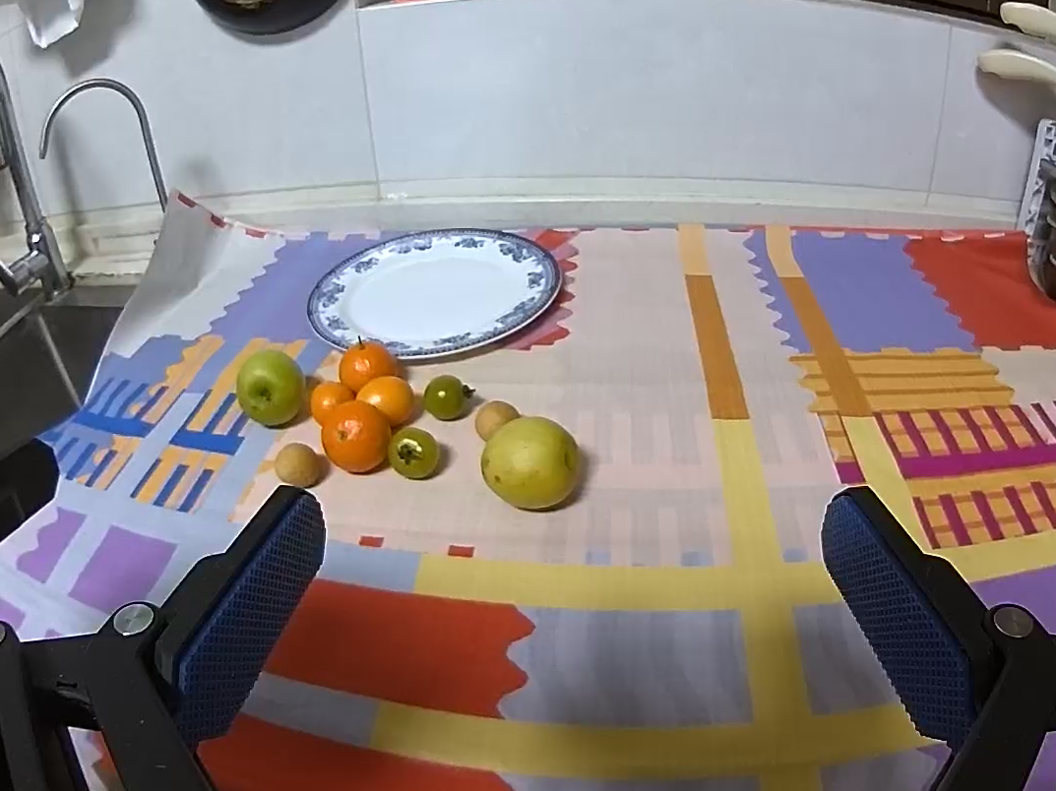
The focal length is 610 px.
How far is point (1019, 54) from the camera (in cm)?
43.3
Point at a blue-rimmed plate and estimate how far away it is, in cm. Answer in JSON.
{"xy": [430, 295], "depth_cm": 51.4}
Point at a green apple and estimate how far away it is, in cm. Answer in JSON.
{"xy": [272, 389], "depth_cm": 35.2}
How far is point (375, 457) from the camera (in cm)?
32.6
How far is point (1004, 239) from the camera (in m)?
0.531
